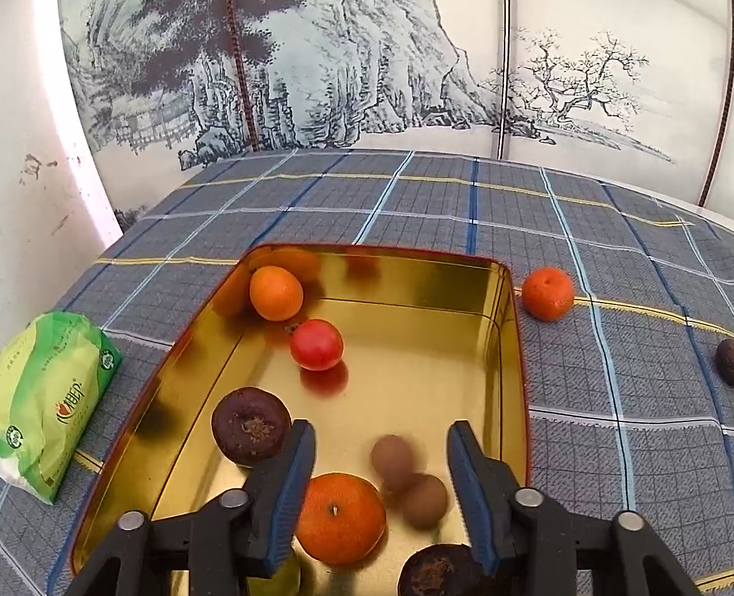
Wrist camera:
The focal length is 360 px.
Who is nearer to the camera, pixel <624, 178> or pixel <153, 425>?
pixel <153, 425>
Tell me the distance from the camera to pixel <684, 349>. Report lengths in cm.
20.1 cm
Is the gap between the camera and pixel <280, 137> smaller than 200 cm? (Y/N)
Y
